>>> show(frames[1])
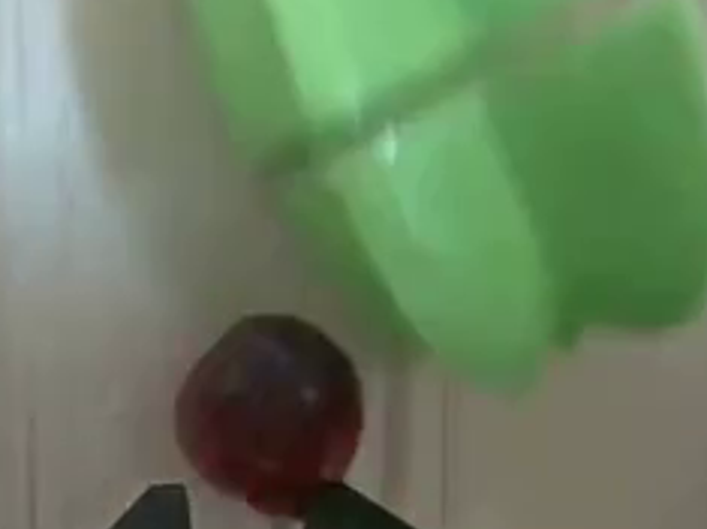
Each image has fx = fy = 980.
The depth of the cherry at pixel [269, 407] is 4 inches.
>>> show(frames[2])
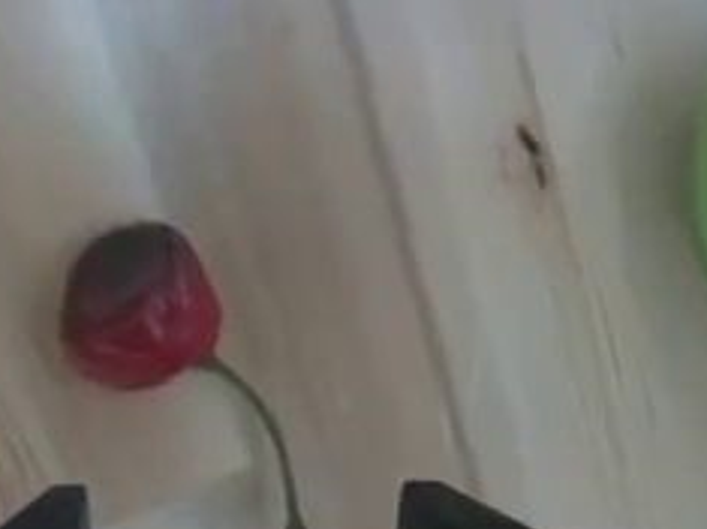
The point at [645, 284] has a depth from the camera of 7 inches.
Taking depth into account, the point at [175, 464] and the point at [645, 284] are 3 inches apart.
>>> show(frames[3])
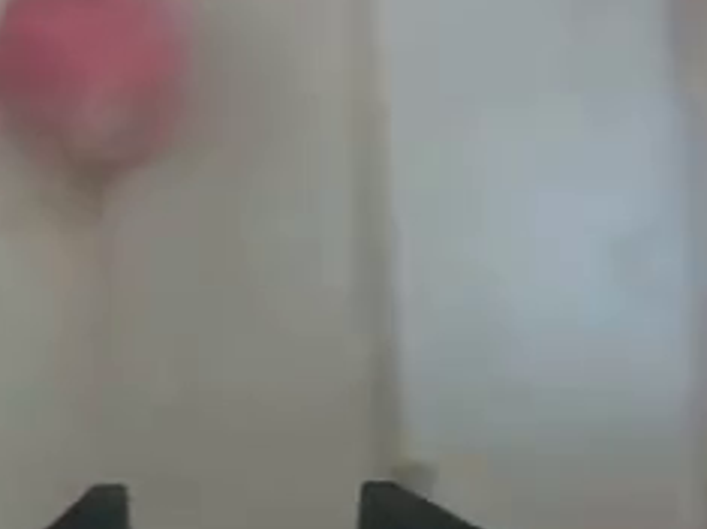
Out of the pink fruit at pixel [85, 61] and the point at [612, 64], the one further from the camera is the point at [612, 64].
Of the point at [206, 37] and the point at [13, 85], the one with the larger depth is the point at [206, 37].
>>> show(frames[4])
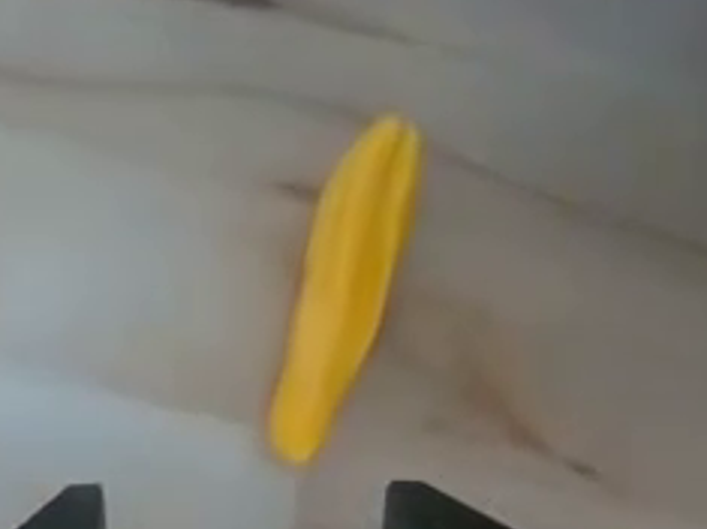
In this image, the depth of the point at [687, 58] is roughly 9 inches.
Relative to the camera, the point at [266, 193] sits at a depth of 7 inches.
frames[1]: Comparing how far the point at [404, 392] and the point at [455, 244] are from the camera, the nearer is the point at [455, 244].
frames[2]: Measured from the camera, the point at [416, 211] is 6 inches away.
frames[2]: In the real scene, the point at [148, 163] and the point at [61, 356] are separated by 1 inch, point to point.
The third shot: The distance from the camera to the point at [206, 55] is 6 inches.
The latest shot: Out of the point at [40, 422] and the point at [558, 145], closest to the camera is the point at [40, 422].
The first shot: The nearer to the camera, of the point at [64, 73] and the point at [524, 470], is the point at [64, 73].
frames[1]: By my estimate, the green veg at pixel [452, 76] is 4 inches from the camera.
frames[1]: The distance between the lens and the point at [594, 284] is 4 inches.
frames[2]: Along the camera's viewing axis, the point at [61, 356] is 5 inches out.
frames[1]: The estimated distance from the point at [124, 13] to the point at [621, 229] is 2 inches.
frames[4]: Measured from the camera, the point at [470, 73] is 8 inches away.
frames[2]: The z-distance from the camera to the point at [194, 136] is 5 inches.
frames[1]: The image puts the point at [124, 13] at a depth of 4 inches.
